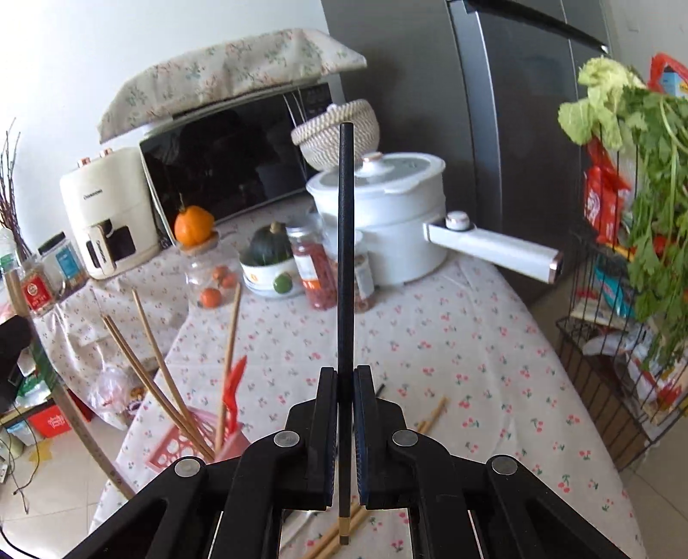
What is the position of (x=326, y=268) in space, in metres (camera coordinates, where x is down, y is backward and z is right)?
(-0.033, -0.495, -0.030)

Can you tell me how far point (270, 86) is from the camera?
58.3cm

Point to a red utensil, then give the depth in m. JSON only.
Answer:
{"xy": [234, 387], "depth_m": 0.217}

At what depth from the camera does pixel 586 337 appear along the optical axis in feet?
1.407

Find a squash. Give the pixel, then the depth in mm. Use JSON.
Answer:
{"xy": [269, 245], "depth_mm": 562}

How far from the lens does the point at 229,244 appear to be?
0.618 metres

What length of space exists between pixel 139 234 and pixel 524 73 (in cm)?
96.5

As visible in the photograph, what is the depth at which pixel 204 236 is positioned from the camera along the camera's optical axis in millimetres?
553

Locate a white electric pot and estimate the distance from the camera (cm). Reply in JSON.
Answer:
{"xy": [387, 224], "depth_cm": 46.2}

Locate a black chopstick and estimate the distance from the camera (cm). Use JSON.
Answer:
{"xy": [345, 258], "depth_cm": 11.4}

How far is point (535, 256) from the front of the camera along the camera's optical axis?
0.344 metres

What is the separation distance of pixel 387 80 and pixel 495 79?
0.344m

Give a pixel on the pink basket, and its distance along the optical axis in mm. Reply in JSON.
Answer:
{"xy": [181, 447], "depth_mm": 250}

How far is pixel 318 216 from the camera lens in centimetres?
47.8

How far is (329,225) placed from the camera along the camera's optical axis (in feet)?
1.614

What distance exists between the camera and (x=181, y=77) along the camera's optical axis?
1.575 feet

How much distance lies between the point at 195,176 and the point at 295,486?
695 mm

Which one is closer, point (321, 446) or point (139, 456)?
point (321, 446)

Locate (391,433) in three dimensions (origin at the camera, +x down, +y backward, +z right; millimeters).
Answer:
(39, -80, 13)

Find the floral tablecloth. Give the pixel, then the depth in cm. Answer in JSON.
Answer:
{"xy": [452, 344], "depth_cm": 40.4}

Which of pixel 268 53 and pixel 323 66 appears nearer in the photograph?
pixel 268 53

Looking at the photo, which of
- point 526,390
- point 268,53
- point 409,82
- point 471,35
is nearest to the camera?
point 526,390

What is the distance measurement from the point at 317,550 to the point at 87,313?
0.756m
